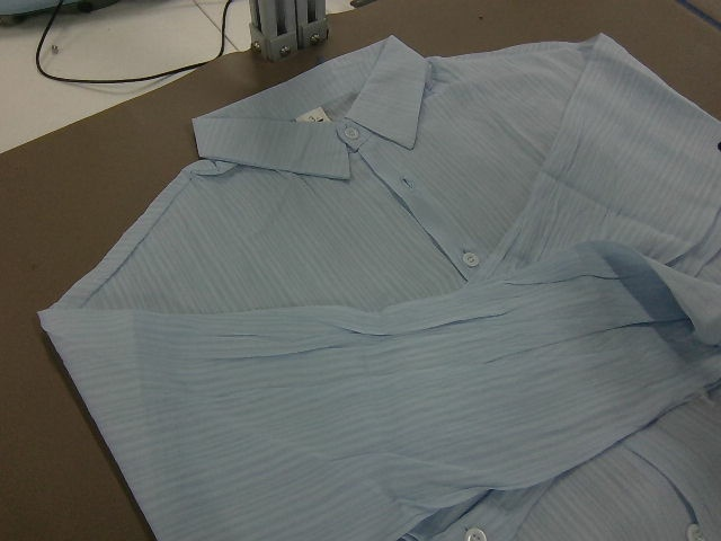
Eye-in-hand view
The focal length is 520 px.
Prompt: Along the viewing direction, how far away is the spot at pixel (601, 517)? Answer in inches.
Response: Looks like 11.8 inches.

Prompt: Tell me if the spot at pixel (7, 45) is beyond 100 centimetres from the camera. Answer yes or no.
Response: no

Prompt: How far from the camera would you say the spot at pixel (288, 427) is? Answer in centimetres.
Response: Approximately 32.0 centimetres.

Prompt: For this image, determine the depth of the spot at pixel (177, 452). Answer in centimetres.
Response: Approximately 31.0 centimetres.

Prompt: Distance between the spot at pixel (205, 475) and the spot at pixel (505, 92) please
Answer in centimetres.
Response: Approximately 39.7 centimetres.

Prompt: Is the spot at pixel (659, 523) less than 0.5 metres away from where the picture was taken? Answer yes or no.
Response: yes

